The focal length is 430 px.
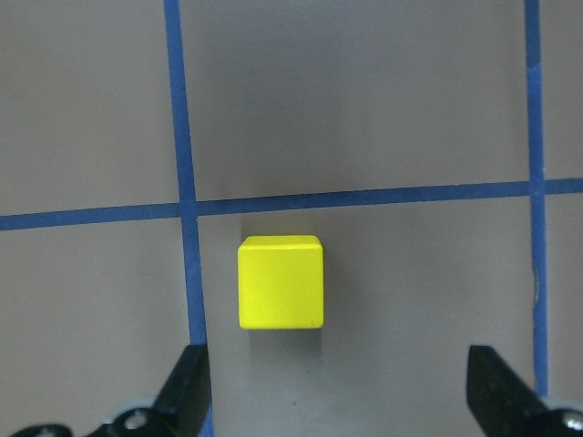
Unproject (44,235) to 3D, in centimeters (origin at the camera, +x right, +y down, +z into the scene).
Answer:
(-17.2, 1.2, 28.7)

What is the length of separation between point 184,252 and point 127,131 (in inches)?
3.49

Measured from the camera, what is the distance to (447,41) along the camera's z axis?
277 mm

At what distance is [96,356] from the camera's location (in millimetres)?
296

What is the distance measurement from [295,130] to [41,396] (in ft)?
0.845

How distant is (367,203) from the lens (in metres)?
0.287

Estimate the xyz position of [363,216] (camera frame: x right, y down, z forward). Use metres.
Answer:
(0.044, -0.001, 0.288)

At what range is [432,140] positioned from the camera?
0.929ft

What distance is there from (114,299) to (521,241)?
284 millimetres

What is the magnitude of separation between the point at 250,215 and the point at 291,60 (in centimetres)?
10.5

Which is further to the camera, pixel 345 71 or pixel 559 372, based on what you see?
pixel 559 372

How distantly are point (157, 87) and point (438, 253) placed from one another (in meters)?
0.218

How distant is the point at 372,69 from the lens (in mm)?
279

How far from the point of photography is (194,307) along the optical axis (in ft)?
0.960

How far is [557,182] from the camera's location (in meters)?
0.288

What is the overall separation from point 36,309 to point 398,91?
286mm

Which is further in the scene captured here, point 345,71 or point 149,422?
point 345,71

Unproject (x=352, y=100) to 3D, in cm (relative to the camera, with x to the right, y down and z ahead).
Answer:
(3.5, -7.7, 28.1)

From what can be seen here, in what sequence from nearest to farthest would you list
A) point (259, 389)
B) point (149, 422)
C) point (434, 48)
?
point (149, 422) < point (434, 48) < point (259, 389)

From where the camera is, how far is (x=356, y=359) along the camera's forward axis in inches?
11.75

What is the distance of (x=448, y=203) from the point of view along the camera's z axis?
28.7 centimetres

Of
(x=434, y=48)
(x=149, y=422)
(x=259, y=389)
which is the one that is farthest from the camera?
(x=259, y=389)

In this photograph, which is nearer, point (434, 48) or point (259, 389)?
point (434, 48)
